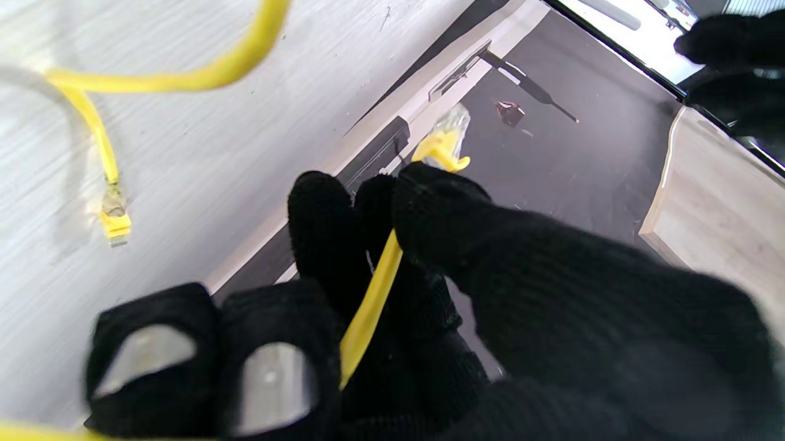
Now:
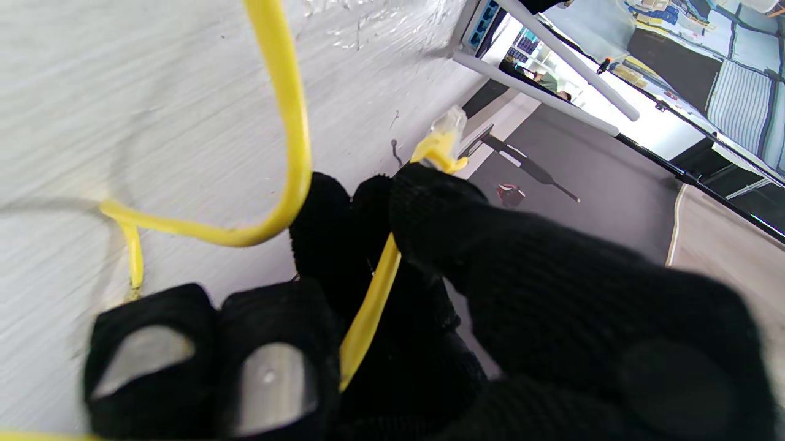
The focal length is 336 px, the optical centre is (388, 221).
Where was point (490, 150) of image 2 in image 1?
[489, 67]
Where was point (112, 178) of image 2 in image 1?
[57, 42]
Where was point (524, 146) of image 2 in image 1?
[523, 64]
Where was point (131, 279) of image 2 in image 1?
[106, 174]
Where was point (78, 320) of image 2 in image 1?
[56, 216]
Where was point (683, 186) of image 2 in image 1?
[681, 110]
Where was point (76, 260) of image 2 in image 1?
[34, 146]
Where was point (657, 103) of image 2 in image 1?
[668, 20]
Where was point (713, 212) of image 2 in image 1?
[706, 138]
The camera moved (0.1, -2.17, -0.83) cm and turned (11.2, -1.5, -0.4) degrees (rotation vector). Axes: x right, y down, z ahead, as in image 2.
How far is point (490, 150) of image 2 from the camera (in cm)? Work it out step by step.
Same point in image 1: (489, 67)
Lens distortion: small
Without the rotation = (489, 67) rotated by (-11.2, 1.5, 0.4) degrees = (493, 141)
Parallax in y = 141 - 150 = -9 px, too small to triangulate
Depth by eye ~ 76.4 cm
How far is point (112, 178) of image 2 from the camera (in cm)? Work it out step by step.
Same point in image 1: (57, 42)
Lens distortion: too large to triangulate
Depth by eye ~ 13.3 cm
